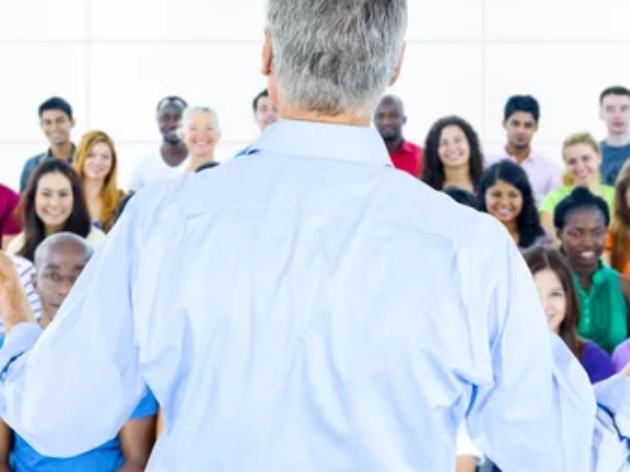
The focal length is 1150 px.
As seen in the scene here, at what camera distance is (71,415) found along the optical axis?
48.5 inches

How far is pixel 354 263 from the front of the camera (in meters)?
1.13

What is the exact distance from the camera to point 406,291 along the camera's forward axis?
1130 millimetres

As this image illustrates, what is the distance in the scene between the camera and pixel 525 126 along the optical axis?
19.6ft

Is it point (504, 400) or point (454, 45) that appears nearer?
point (504, 400)

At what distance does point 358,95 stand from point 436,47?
276 inches

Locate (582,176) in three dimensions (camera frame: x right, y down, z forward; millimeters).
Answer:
(1329, -293, 5620)

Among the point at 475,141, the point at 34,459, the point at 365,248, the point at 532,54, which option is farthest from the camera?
the point at 532,54

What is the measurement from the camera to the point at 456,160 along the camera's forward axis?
5.23 metres

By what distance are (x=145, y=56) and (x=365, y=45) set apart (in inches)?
283

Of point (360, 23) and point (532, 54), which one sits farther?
point (532, 54)

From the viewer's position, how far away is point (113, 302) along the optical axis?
47.3 inches

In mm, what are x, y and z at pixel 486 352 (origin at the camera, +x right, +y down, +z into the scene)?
(174, 118, 1159)

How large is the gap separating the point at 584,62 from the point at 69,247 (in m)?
5.34

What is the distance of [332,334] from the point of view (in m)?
1.13

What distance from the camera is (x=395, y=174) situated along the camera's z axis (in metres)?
1.19

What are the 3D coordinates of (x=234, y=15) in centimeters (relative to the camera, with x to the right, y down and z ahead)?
(-57, -157, 816)

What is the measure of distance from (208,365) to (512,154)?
513cm

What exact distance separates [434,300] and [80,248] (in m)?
2.51

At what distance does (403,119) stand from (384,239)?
4.91m

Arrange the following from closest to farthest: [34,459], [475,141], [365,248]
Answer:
[365,248], [34,459], [475,141]

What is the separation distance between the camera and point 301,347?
3.72ft

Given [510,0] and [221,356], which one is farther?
[510,0]
